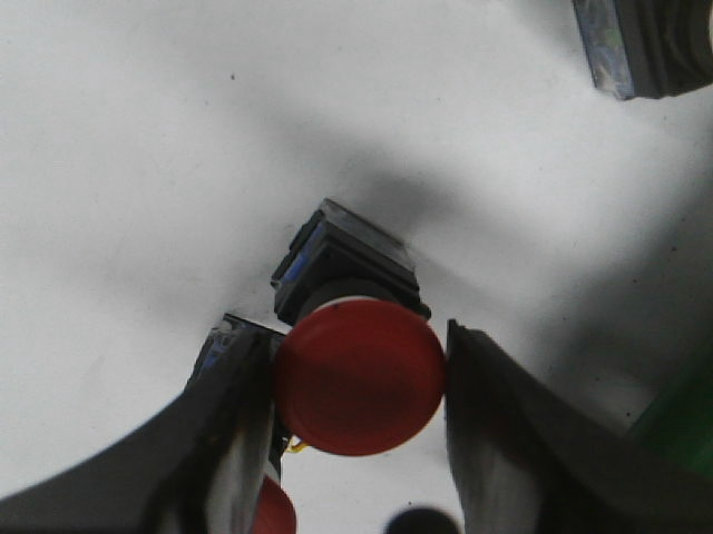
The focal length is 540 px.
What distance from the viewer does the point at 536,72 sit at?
17.2 centimetres

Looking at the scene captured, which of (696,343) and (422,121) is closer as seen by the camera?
(422,121)

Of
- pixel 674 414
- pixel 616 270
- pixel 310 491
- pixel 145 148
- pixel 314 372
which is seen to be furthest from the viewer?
pixel 310 491

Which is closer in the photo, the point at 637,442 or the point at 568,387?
the point at 637,442

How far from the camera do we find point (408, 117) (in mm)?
175

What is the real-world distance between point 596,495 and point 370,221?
13.1cm

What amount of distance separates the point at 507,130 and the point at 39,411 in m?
0.195

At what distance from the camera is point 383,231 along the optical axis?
0.187m

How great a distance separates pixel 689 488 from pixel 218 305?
0.156m

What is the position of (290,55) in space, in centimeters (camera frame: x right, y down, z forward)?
(-2.0, -5.7, 16.6)

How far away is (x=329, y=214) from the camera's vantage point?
0.167 meters

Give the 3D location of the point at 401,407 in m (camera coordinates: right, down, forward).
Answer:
(0.009, 0.036, 0.118)

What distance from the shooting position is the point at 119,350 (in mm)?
197

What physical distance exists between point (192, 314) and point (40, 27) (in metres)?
0.100

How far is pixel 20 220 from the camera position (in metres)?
0.179

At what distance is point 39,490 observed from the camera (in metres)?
0.064

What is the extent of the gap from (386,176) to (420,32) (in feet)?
0.148

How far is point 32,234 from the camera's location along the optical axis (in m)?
0.181

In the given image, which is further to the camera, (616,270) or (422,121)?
(616,270)

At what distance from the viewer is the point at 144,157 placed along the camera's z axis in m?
0.174

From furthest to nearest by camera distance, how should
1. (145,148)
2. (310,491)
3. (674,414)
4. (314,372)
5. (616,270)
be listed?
(310,491)
(616,270)
(145,148)
(674,414)
(314,372)

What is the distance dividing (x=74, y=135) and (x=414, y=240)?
0.374ft

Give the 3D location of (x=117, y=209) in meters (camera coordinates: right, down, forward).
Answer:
(-0.078, -0.011, 0.180)
